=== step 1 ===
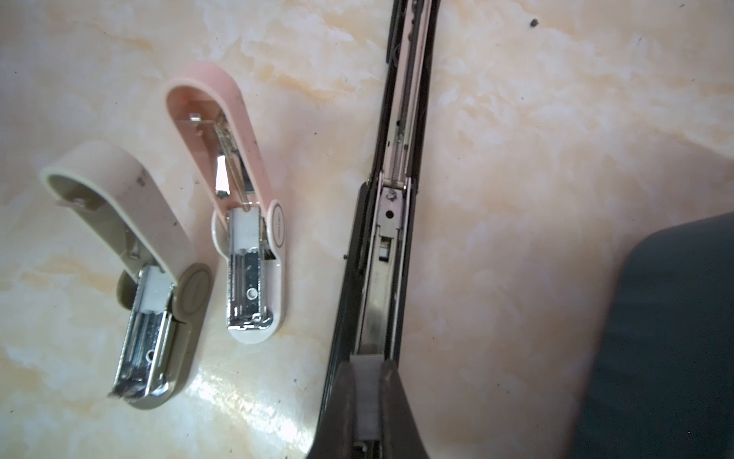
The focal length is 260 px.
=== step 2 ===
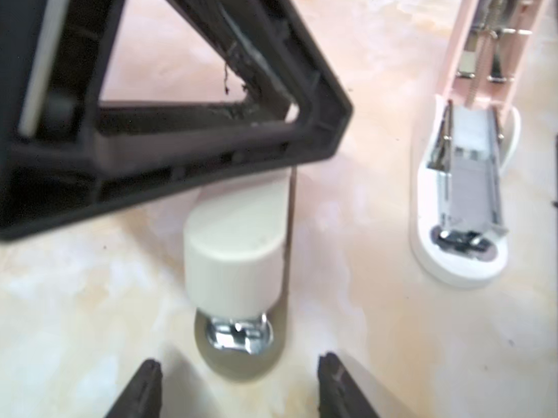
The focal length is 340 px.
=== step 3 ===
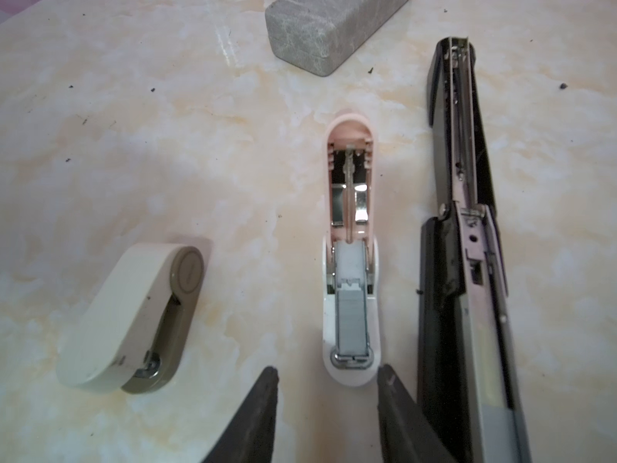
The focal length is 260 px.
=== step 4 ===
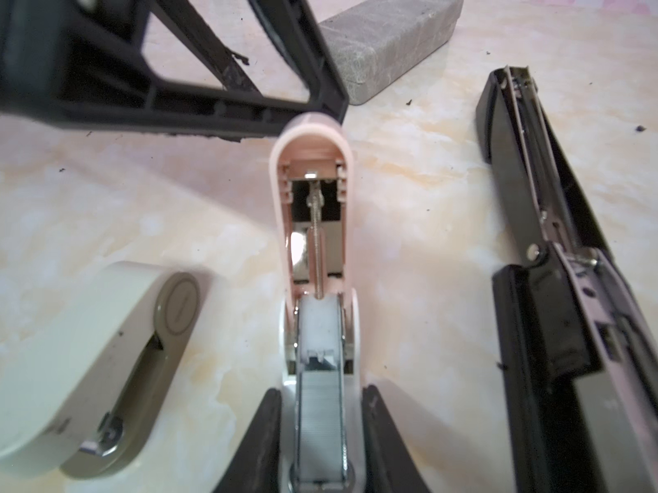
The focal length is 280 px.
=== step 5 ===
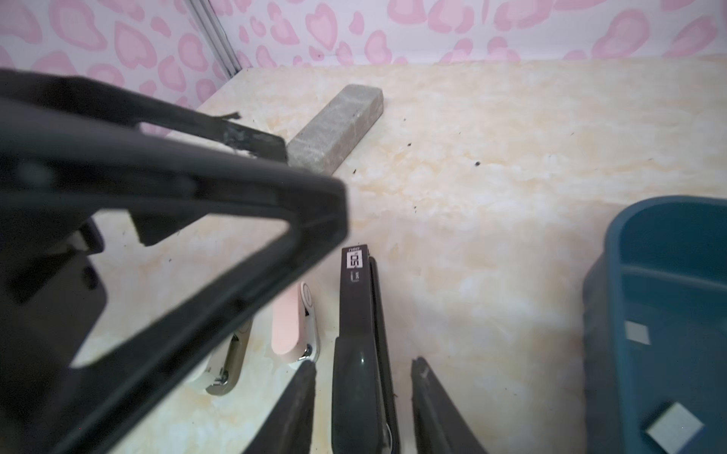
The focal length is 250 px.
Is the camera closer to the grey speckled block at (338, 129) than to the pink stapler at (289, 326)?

No.

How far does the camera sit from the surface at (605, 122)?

It's about 29.5 centimeters away.

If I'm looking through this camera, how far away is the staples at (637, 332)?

Somewhere near 17.1 centimeters.

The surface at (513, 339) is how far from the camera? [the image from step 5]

The camera is 19.1 centimeters from the surface at (513, 339).

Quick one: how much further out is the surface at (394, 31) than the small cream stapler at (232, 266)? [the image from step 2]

Close to 12.1 centimeters.

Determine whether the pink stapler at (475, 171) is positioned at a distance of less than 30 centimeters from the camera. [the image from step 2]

Yes.

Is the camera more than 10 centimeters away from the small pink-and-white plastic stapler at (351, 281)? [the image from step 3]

Yes.

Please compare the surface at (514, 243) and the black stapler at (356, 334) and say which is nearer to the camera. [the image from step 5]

The black stapler at (356, 334) is closer to the camera.

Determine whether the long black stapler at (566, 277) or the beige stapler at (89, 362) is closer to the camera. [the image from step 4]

The nearer one is the beige stapler.

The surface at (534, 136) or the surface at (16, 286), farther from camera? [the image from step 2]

The surface at (534, 136), I'd say.

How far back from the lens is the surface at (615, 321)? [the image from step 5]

12.6 centimeters from the camera.

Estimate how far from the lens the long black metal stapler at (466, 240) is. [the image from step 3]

The depth is 11.5 centimeters.

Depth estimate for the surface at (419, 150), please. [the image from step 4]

That's 18.2 centimeters.

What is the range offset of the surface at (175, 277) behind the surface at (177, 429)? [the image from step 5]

It's 8.9 centimeters deeper.

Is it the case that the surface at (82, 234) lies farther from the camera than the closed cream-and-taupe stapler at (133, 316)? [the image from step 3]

Yes.

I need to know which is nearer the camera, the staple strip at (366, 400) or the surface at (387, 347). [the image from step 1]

the staple strip at (366, 400)

